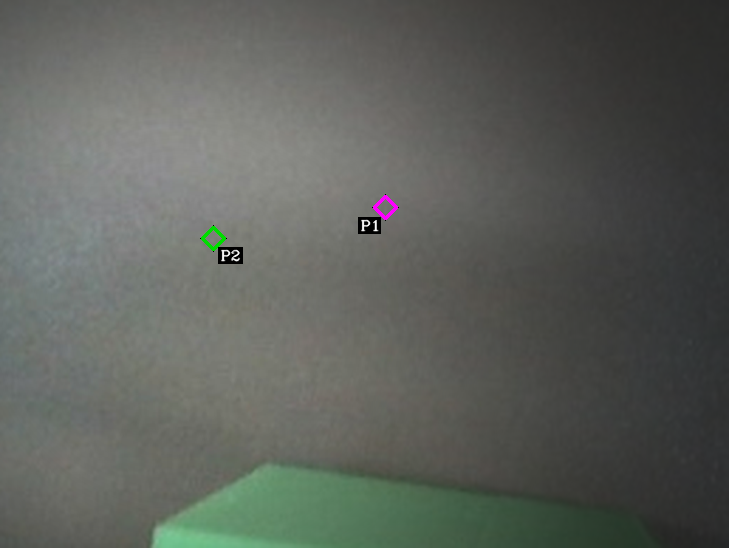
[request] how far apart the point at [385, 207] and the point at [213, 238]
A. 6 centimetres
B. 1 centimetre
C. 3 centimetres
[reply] C. 3 centimetres
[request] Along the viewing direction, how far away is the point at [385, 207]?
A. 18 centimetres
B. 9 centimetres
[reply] A. 18 centimetres
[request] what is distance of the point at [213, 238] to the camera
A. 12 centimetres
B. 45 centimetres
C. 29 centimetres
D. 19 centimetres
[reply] D. 19 centimetres
